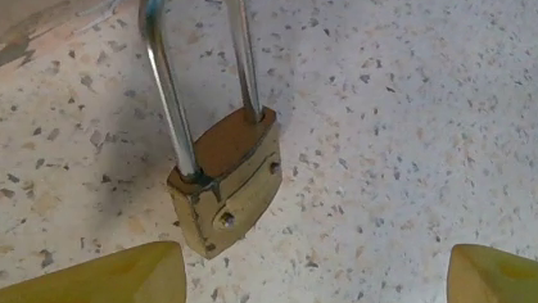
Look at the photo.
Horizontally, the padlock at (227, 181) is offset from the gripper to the left.
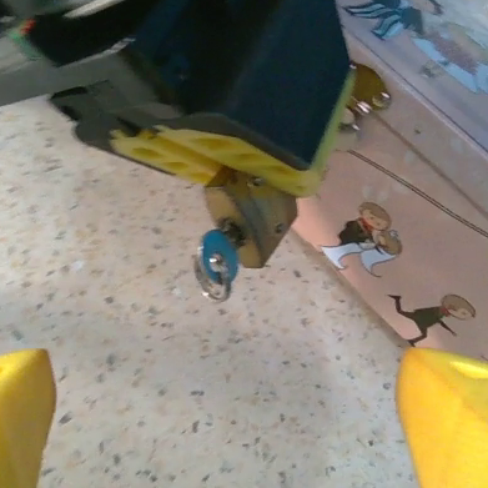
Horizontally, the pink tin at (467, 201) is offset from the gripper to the right.
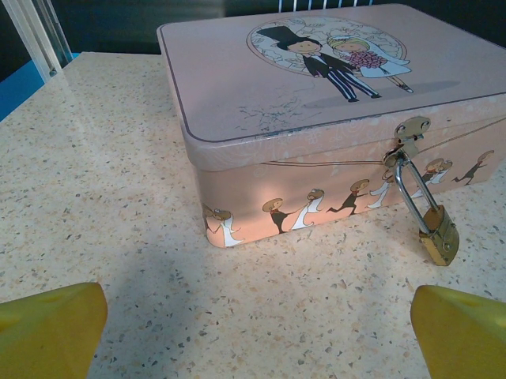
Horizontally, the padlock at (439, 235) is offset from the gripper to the right.
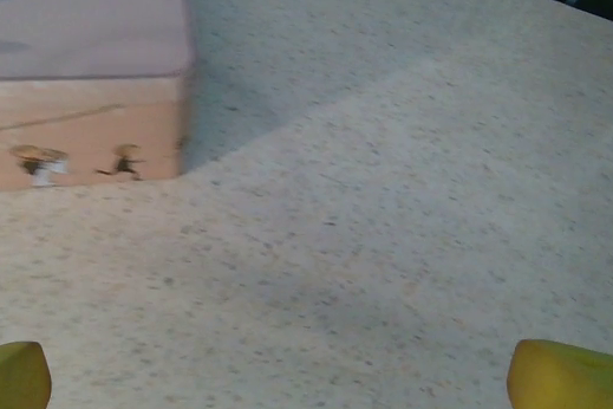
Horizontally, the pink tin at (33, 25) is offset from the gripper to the left.
